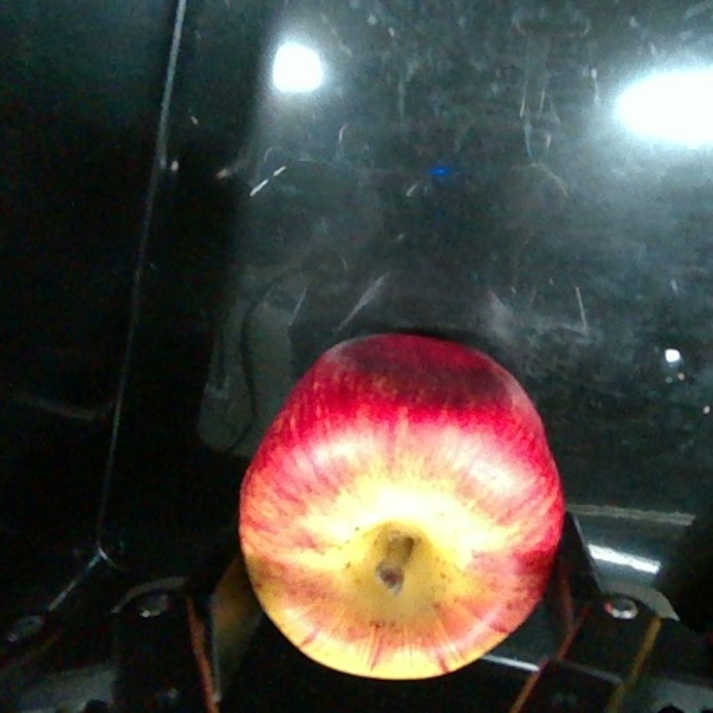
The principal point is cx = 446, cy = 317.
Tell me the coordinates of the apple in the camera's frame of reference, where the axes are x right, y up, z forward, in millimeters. -9, -36, 127
